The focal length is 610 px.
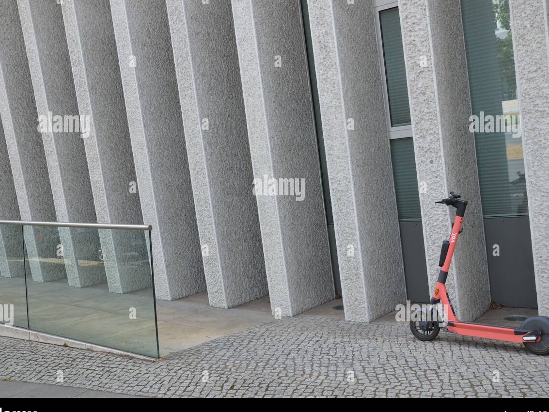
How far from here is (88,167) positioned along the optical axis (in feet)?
33.0

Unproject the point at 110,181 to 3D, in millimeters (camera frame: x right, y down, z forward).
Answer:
(-2673, -407, 10021)

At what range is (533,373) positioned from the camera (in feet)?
15.7

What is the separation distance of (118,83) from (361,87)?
4.87m

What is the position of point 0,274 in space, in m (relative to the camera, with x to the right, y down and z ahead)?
(-3.54, 0.88, 7.92)

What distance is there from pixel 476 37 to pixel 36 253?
576 cm

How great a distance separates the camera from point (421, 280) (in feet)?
25.0

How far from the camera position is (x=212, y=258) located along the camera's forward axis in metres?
8.73

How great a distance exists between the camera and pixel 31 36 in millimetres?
10620

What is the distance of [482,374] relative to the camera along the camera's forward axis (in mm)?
4866

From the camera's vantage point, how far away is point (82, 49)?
9.84m

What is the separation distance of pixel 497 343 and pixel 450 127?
225cm

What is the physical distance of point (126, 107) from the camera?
939 cm

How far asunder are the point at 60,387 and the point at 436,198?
4.17 metres

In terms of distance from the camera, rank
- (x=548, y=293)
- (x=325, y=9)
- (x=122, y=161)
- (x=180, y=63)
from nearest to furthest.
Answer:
(x=548, y=293)
(x=325, y=9)
(x=180, y=63)
(x=122, y=161)

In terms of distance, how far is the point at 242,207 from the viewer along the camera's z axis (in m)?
9.03

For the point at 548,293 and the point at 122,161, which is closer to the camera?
the point at 548,293

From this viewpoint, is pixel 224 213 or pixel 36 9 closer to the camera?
pixel 224 213

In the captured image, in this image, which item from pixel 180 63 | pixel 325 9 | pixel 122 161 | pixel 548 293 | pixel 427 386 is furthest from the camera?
pixel 122 161

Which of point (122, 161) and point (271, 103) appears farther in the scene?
point (122, 161)

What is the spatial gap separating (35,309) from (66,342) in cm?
74

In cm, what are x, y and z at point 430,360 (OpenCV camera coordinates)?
(136, 135, 534)

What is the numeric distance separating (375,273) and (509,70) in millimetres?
2716
